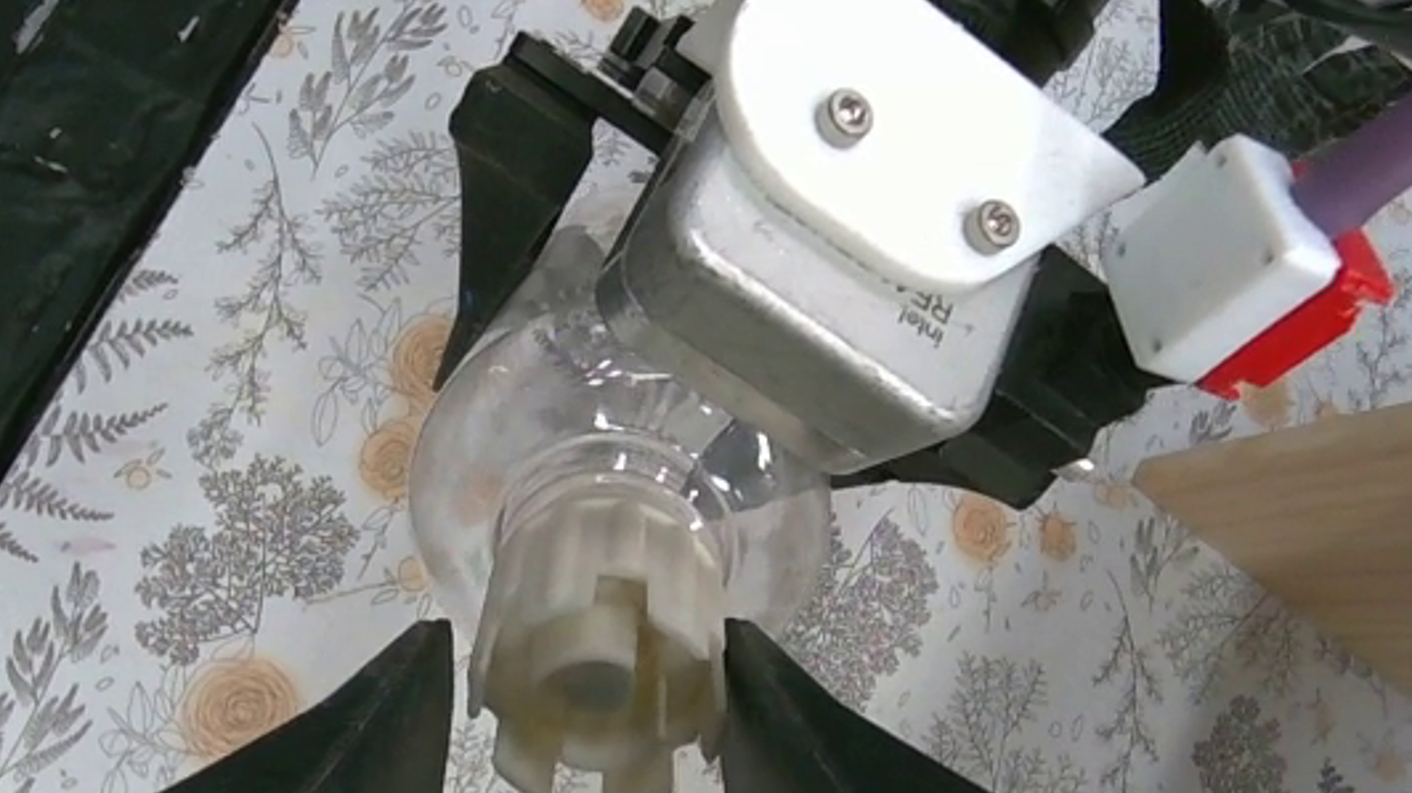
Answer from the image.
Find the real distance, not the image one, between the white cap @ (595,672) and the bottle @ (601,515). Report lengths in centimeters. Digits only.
2.2
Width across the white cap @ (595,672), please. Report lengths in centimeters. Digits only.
3.0
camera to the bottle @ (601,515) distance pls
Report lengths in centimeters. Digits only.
13.3
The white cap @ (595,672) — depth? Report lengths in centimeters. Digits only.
12.2
